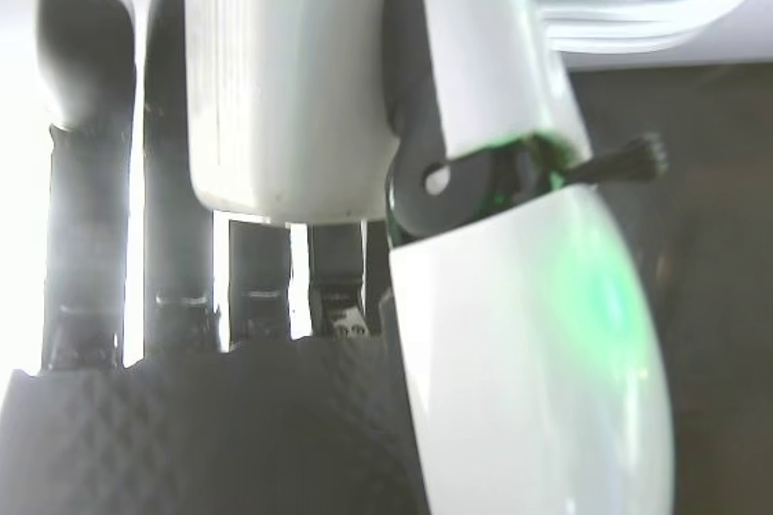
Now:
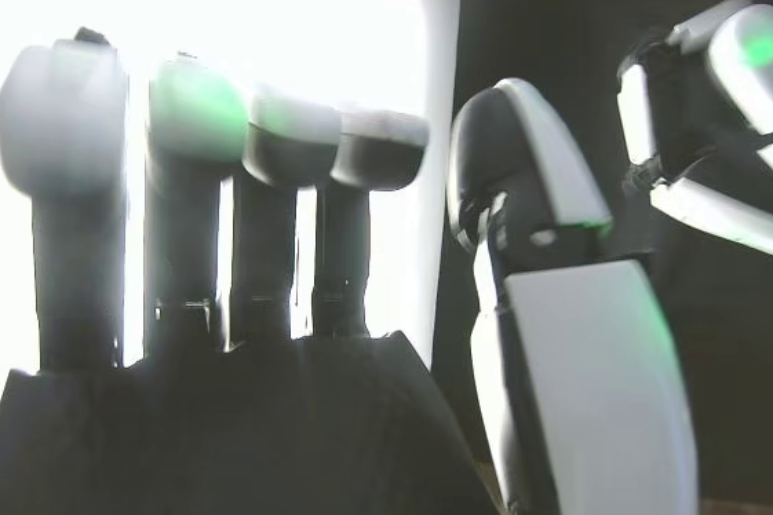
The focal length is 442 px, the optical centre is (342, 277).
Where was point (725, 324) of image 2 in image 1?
[710, 454]
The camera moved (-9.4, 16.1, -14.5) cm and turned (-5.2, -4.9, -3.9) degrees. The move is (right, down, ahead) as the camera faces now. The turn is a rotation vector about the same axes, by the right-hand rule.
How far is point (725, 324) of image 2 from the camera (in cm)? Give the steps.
Same point in image 1: (710, 454)
Lens distortion: too large to triangulate
Estimated depth ≈ 72.8 cm
